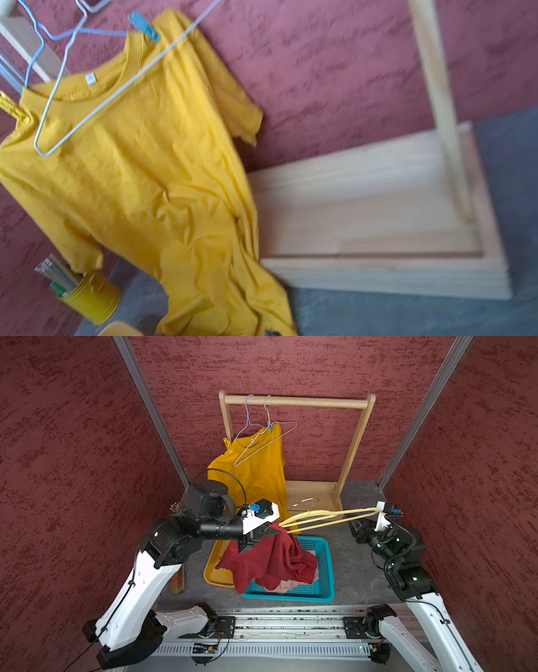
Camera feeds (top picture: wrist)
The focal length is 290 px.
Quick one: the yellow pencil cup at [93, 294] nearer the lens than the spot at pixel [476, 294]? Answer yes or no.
No.
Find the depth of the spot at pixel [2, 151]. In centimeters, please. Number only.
38.5
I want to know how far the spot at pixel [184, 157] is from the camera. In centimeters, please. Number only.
54.7
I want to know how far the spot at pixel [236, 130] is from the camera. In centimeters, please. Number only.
55.9
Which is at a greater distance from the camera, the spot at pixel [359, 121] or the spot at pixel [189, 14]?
spot at pixel [359, 121]
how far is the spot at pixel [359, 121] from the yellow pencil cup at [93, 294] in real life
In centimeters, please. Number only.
67.7
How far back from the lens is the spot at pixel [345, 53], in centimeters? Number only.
52.9
